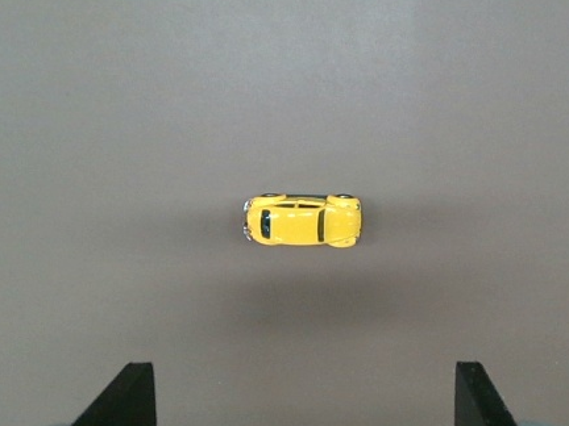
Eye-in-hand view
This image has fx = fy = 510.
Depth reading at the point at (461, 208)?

47.9 cm from the camera.

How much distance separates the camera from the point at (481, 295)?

Approximately 49.5 cm.

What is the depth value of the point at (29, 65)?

47.9 cm, roughly.

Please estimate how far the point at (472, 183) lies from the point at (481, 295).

approx 11.4 cm

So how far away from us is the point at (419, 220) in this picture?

Its depth is about 48.4 cm.

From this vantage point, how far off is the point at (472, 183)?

About 47.3 cm from the camera.

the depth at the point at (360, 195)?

It's 48.4 cm away.

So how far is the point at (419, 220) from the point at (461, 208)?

roughly 4.2 cm

